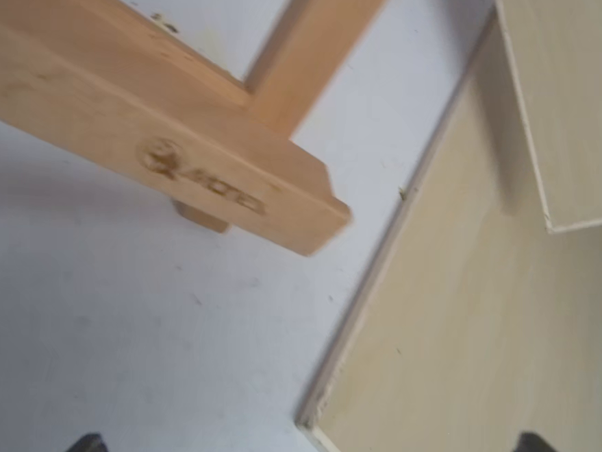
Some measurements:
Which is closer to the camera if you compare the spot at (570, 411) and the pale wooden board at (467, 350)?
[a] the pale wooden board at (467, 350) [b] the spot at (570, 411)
[a]
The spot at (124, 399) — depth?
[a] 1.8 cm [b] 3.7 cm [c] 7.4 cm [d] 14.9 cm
[d]
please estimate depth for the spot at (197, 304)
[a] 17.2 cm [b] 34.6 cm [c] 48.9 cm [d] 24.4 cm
[a]
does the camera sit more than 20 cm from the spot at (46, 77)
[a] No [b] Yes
[a]
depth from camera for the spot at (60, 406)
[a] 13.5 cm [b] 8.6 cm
[a]
